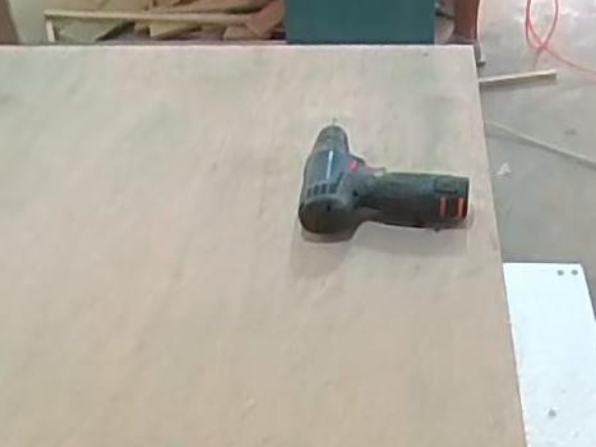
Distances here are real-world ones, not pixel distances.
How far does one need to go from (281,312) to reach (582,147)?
5.477 ft

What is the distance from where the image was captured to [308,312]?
32.35 inches

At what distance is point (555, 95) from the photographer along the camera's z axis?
2.435m

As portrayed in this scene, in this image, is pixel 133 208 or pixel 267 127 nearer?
pixel 133 208

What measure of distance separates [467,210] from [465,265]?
7.7cm

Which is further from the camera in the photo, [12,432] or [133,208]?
[133,208]

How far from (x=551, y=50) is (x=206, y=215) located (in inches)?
76.80

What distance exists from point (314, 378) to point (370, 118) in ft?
1.339

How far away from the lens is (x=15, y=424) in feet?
2.509

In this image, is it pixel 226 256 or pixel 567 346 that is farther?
pixel 226 256

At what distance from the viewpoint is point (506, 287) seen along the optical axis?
2.698 feet

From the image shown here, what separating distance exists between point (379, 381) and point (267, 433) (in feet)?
0.359

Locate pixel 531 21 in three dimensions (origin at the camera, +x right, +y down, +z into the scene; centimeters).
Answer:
(76.6, -66.4, 263.8)

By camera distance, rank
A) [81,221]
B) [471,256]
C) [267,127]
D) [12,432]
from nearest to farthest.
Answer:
[12,432] < [471,256] < [81,221] < [267,127]

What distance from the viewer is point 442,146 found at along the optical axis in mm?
1010

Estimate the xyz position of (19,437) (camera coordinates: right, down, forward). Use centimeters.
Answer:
(-24.1, 18.6, 75.4)

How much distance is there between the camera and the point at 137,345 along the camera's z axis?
82.1 centimetres

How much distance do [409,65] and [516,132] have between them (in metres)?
1.244

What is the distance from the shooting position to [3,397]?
31.01 inches

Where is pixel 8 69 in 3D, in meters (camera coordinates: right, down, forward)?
(-0.409, -0.219, 1.210)

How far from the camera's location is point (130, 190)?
0.995 m

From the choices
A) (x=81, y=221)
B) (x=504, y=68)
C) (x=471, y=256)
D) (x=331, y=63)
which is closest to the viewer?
(x=471, y=256)

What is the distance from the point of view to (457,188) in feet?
2.922
